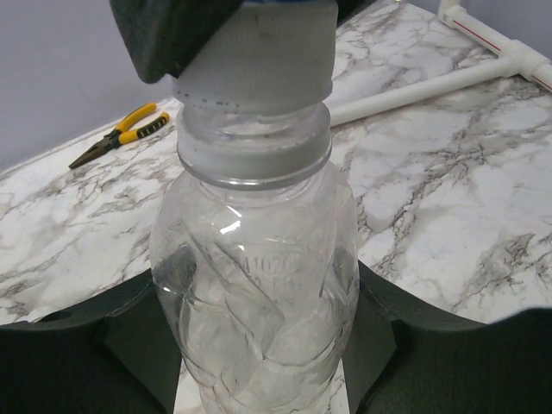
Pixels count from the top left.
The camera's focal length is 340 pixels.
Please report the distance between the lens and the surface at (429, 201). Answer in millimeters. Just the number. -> 397
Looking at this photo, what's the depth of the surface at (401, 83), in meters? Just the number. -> 0.536
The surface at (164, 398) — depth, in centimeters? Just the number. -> 10.7
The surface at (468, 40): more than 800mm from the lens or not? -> No
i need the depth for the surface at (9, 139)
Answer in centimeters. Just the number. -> 49.8
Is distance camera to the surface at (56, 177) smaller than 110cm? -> Yes
